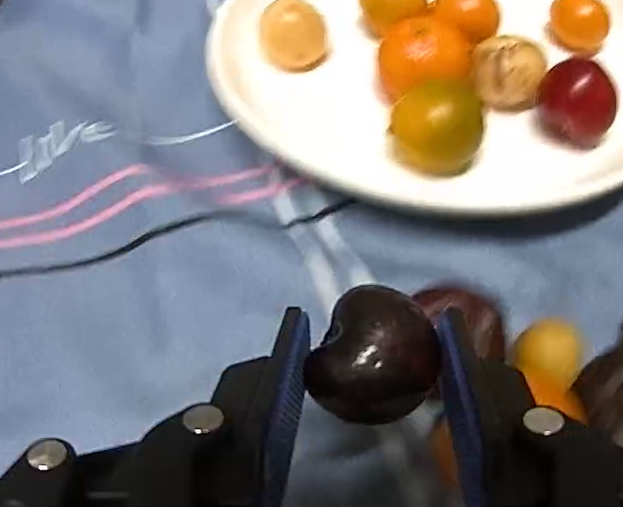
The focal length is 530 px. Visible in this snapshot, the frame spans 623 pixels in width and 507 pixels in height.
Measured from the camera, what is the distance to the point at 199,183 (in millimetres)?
232

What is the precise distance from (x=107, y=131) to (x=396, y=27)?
151 millimetres

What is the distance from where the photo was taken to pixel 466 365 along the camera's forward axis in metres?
0.093

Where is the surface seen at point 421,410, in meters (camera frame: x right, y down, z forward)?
(0.036, 0.054, 0.172)

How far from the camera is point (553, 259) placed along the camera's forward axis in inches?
7.74

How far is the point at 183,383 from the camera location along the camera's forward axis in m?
0.186

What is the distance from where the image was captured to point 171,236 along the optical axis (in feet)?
0.694

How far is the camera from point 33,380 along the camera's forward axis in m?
0.189

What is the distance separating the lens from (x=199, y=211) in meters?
0.213

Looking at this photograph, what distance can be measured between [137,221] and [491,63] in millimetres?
174

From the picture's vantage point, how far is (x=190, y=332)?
0.196 metres

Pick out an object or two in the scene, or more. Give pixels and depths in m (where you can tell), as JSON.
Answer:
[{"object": "white plate", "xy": [286, 142]}, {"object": "red plum", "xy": [578, 101], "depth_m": 0.198}, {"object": "dark plum", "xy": [371, 368], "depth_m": 0.098}]

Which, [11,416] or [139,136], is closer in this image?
[11,416]

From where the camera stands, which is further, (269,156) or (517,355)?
(269,156)

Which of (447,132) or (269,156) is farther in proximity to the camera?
(269,156)

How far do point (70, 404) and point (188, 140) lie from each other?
141mm

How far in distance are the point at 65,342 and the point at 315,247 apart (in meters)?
0.112

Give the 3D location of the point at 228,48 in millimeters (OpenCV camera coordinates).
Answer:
(-44, -102, 249)
